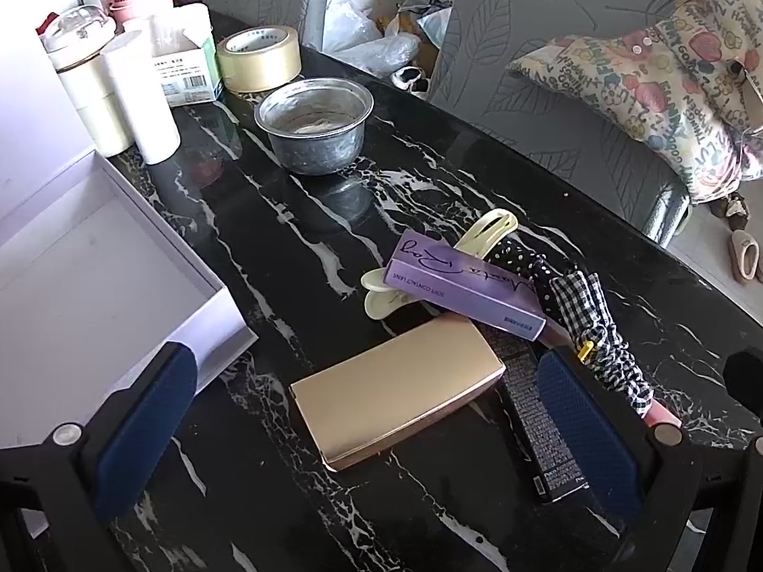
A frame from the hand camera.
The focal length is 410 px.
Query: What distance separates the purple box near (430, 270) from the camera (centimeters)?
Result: 20.9 centimeters
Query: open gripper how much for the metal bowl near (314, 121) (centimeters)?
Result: 9.4 centimeters
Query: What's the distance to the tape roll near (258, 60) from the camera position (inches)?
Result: 17.1 inches
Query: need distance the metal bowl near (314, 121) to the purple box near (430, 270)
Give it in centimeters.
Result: 22.5 centimeters
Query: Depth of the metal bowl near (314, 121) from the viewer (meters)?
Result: 0.381 meters
